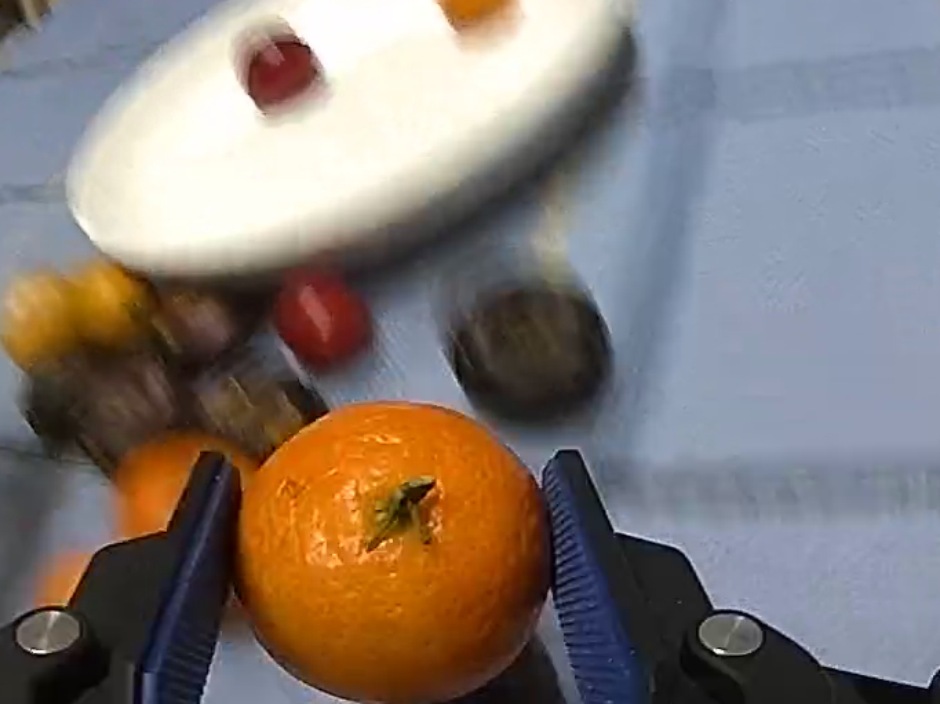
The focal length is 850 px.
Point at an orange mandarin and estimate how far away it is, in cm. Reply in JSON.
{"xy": [396, 554], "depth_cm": 9.9}
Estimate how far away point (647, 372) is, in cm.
22.0
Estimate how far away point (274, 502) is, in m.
0.108
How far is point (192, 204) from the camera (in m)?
0.369
